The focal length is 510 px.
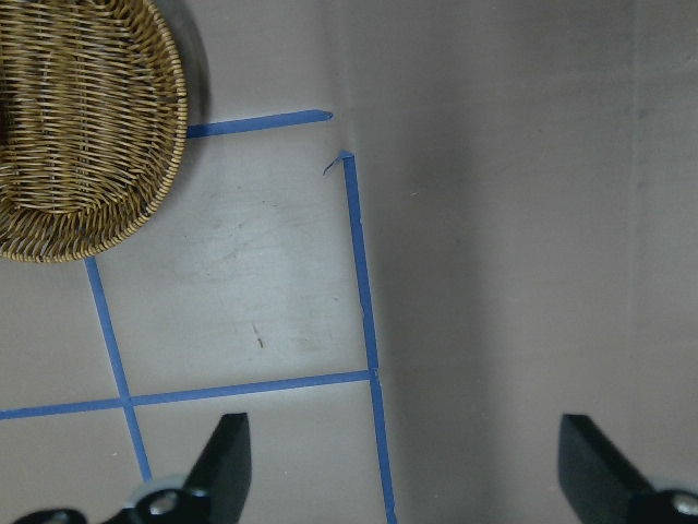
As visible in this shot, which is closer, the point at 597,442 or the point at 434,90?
the point at 597,442

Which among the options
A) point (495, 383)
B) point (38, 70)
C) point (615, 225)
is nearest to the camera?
point (38, 70)

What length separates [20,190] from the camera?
0.42 metres

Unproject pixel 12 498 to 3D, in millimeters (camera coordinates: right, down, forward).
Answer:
(-353, 242, 515)

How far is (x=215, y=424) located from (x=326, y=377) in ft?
0.38

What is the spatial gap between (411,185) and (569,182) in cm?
13.3

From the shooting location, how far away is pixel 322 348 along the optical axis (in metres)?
0.47

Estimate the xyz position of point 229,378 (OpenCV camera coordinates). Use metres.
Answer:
(-0.121, 0.110, 0.478)

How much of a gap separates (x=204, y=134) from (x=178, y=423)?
0.898 feet

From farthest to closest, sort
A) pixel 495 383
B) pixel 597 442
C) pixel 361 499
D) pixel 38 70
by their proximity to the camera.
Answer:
1. pixel 361 499
2. pixel 495 383
3. pixel 38 70
4. pixel 597 442

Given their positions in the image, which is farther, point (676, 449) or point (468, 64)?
point (676, 449)

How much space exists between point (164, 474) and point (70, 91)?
0.36m

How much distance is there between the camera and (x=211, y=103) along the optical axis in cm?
41.0

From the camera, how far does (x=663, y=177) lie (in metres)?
0.43

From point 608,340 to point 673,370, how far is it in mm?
74

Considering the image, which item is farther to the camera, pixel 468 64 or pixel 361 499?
pixel 361 499

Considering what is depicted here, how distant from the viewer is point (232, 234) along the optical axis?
1.443 feet

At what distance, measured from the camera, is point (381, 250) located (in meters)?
0.45

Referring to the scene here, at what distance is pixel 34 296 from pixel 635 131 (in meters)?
0.54

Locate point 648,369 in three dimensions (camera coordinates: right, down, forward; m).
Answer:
(0.273, 0.102, 0.477)

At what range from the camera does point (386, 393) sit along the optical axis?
18.99 inches

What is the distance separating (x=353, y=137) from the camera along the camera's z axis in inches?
16.46

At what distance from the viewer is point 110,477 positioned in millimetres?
507
